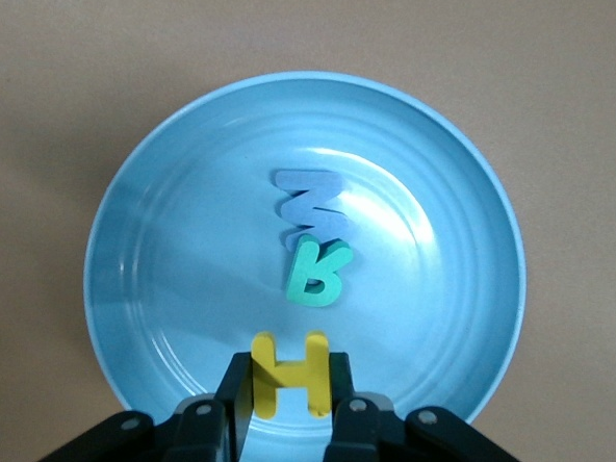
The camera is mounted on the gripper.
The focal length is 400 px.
the spot at pixel (592, 267) depth (from camera) ... 8.0 inches.
distance from camera to the spot at pixel (581, 251) ... 8.0 inches.
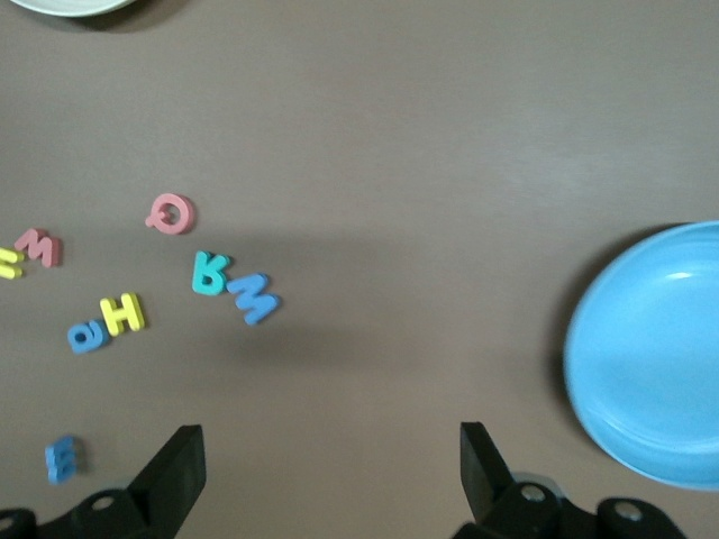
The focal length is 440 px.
the spot at pixel (166, 184) depth (from camera) ... 13.9 inches.
distance from camera to the spot at pixel (209, 475) ... 15.2 inches.
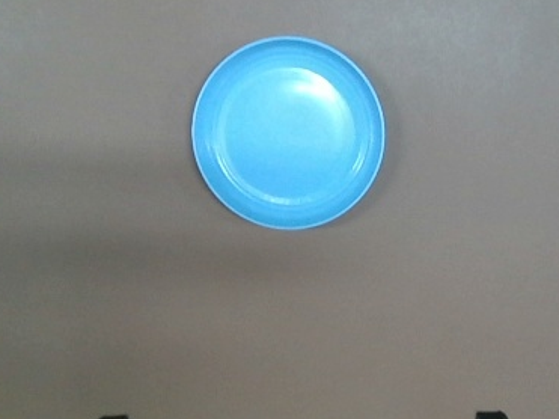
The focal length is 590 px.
the spot at pixel (228, 314) depth (from camera) ... 26.4 inches.
distance from camera to the spot at pixel (535, 104) ... 23.4 inches.
